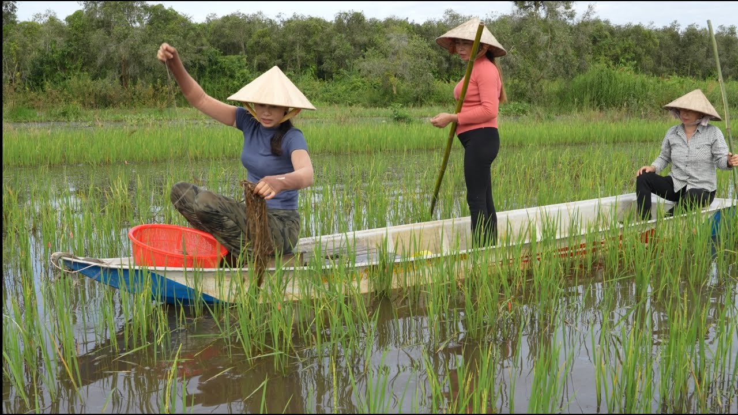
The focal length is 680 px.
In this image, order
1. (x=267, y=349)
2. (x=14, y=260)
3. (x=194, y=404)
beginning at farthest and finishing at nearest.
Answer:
(x=14, y=260) → (x=267, y=349) → (x=194, y=404)

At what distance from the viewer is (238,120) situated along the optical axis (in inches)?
129

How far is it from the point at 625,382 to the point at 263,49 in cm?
2308

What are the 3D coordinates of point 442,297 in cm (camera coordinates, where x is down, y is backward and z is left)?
(41, -313, -34)

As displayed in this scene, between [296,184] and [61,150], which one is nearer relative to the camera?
[296,184]

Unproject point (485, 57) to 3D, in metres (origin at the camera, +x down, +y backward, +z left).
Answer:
(-0.83, -3.74, -0.64)

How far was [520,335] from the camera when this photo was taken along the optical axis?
2.60m

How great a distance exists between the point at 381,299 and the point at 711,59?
3318cm

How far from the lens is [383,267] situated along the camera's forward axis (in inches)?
130

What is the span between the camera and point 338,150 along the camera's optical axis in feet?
29.4

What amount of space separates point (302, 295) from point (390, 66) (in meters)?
18.0

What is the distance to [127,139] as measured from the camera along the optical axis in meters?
8.12

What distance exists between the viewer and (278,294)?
2.71 m

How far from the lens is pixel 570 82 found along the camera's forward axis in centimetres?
1559

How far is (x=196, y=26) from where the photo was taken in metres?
22.0

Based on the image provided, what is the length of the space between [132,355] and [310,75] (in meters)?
20.9

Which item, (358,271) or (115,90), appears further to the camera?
(115,90)

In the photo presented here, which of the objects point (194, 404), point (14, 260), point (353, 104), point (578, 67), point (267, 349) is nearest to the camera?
point (194, 404)

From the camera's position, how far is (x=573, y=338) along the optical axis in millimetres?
2719

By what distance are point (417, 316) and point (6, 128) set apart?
8.37 meters

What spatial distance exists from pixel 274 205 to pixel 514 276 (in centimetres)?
128

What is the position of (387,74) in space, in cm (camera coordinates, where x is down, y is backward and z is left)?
(-397, -2017, -54)

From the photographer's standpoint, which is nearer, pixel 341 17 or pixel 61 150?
pixel 61 150
